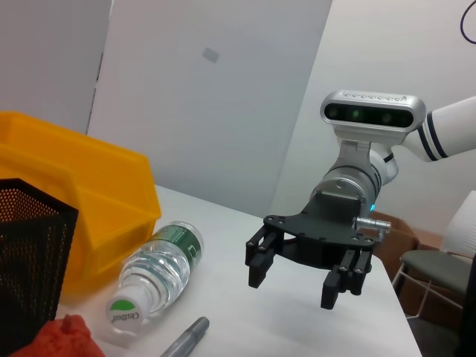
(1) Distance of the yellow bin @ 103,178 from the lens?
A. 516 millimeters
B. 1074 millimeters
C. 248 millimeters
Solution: A
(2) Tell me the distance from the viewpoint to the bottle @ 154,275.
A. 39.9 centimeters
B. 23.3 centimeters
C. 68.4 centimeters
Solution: A
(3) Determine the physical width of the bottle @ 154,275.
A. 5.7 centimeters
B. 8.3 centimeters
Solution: A
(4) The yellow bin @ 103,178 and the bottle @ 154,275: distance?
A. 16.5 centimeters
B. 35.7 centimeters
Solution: A
